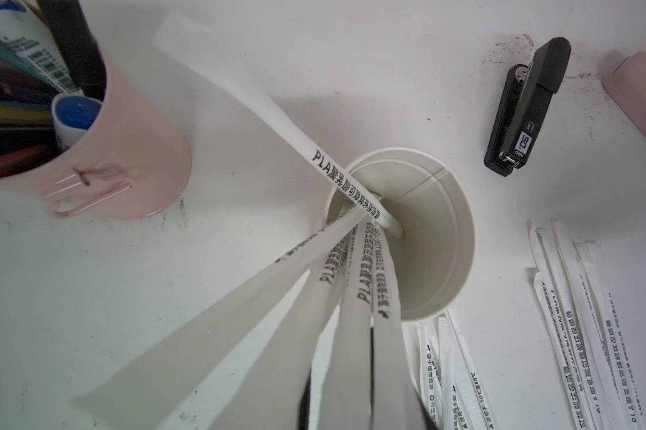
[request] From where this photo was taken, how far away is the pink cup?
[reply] ~6.4 inches
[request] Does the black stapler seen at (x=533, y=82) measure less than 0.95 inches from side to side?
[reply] no
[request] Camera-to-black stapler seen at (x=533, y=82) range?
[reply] ~11.4 inches
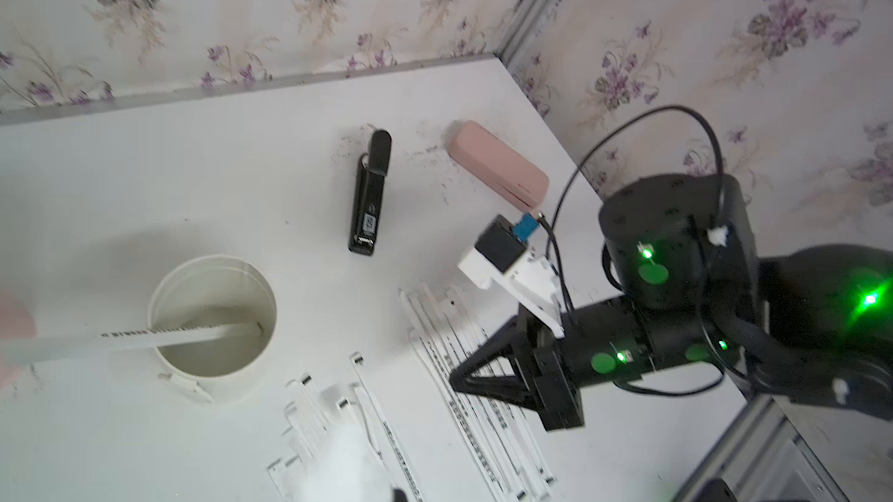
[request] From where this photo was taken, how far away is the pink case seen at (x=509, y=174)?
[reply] ~24.3 inches
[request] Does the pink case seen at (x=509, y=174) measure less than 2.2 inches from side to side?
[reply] no
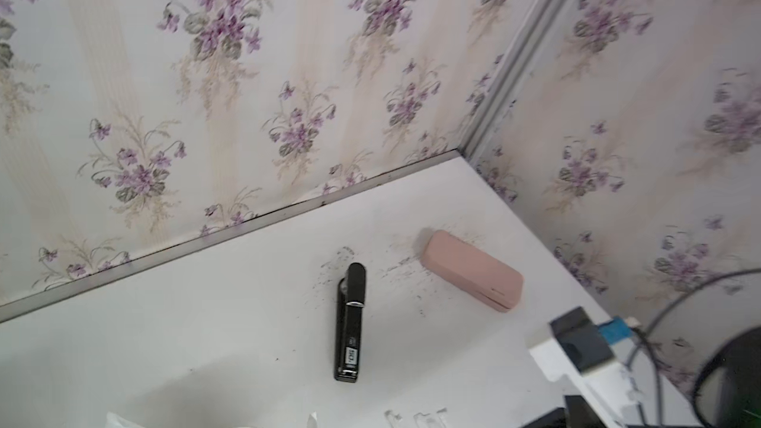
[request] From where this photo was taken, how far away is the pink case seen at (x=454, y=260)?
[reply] ~25.6 inches
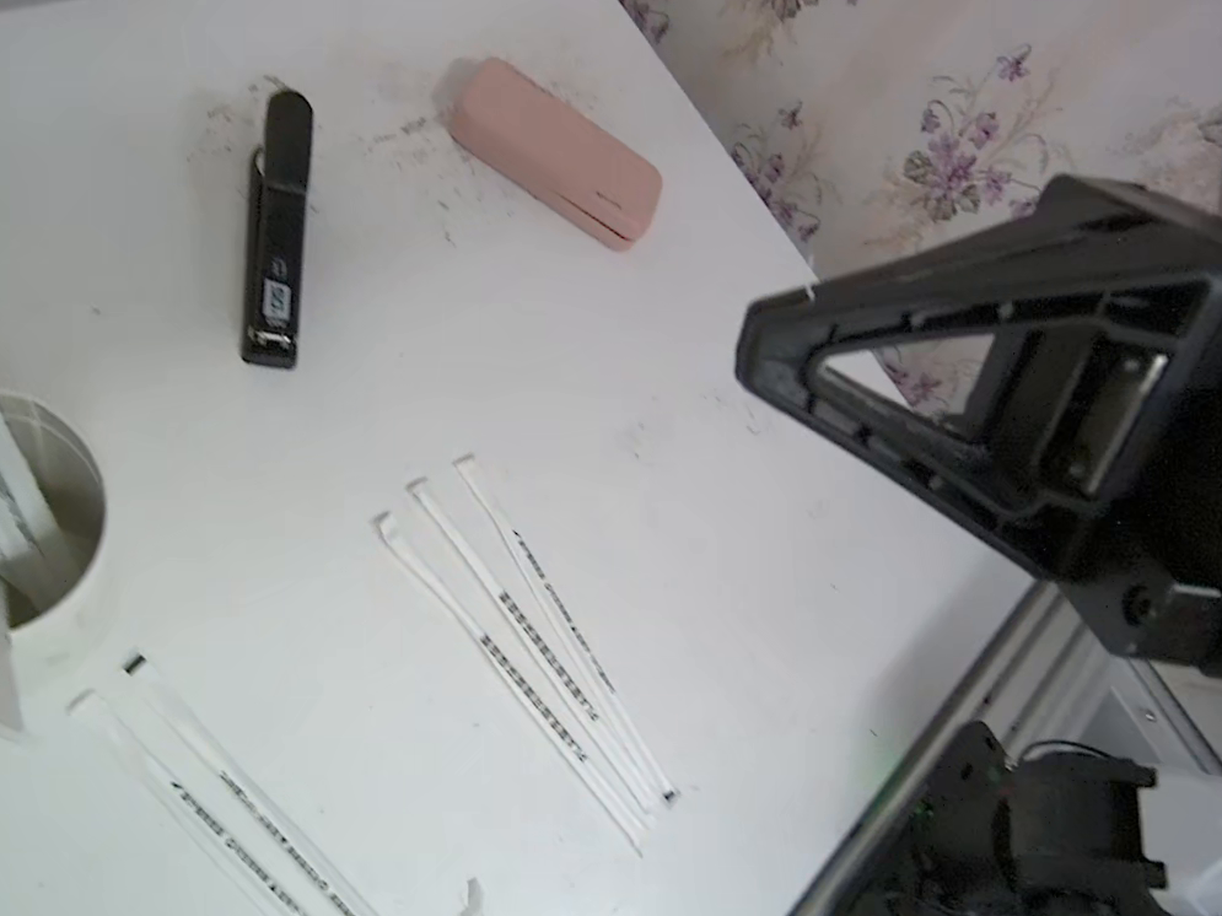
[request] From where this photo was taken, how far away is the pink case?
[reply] ~23.7 inches
